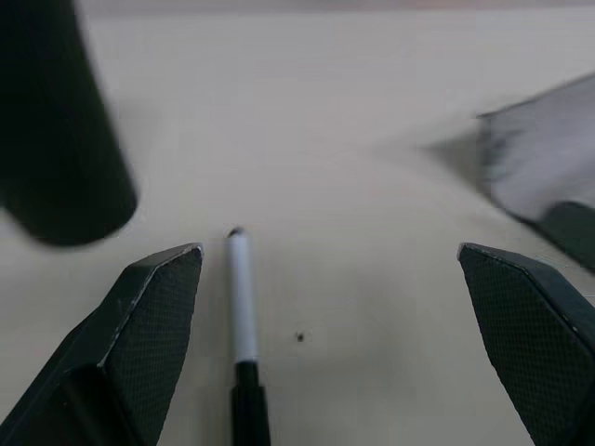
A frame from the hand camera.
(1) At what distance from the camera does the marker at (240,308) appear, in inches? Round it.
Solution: about 6 in
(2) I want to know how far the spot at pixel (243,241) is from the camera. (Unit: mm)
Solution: about 188 mm
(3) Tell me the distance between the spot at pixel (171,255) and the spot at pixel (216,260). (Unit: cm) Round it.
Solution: about 10 cm
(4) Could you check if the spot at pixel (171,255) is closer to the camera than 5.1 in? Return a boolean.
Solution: true
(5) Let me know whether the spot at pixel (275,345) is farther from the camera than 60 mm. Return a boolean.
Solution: true
